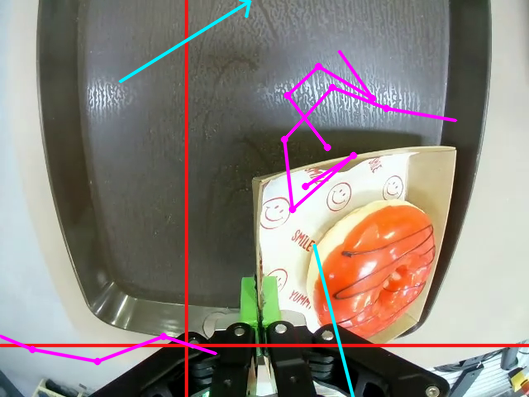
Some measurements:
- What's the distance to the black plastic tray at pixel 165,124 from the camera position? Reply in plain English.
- Roughly 18.2 centimeters.
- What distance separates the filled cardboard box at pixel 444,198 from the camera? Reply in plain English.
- It's about 17.0 centimeters away.
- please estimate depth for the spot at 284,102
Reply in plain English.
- Approximately 17.5 centimeters.
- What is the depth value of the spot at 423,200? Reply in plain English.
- 17.7 centimeters.
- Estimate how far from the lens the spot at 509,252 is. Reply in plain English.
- Depth: 22.0 centimeters.
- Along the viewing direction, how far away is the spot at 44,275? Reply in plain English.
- Roughly 24.8 centimeters.
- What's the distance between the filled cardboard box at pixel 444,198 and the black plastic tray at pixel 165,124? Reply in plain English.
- That's roughly 18.7 centimeters.
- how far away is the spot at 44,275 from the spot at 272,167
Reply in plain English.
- It's about 26.3 centimeters.
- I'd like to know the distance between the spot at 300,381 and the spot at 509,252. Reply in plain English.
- roughly 27.3 centimeters
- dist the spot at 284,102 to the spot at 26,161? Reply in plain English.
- The distance is about 21.6 centimeters.
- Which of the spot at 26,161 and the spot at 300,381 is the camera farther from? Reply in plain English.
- The spot at 26,161 is further.
